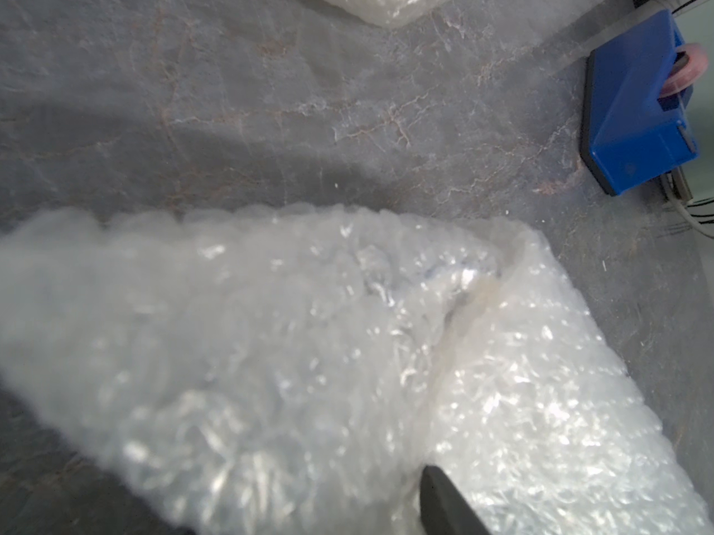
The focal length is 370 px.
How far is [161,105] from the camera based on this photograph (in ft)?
0.395

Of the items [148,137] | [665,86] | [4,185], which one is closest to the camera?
[4,185]

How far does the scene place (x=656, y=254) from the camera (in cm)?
42.4

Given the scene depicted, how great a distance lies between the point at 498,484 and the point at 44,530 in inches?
4.69

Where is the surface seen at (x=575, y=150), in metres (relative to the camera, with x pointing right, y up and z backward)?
(0.189, 0.095, -0.338)

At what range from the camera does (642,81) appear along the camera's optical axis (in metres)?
0.335

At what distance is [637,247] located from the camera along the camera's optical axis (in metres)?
0.390

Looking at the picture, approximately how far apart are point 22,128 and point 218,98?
0.196 feet

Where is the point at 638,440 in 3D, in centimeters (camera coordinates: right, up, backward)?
(9.0, -5.2, -12.7)

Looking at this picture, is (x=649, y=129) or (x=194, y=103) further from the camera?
(x=649, y=129)

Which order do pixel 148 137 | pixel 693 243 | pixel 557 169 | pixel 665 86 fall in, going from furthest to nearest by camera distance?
pixel 693 243, pixel 665 86, pixel 557 169, pixel 148 137

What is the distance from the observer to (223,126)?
0.133 meters

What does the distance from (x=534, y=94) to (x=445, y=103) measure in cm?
12.4

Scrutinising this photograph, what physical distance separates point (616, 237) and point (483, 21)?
0.723 ft

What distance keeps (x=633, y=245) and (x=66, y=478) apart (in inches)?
18.02

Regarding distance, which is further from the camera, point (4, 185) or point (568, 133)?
point (568, 133)

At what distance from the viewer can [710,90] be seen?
16.08 inches

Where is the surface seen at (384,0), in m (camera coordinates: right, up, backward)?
(0.009, 0.088, -0.132)

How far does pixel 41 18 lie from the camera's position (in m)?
0.103

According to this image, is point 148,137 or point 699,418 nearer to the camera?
point 148,137

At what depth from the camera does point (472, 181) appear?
229 mm

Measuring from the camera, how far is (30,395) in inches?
3.47
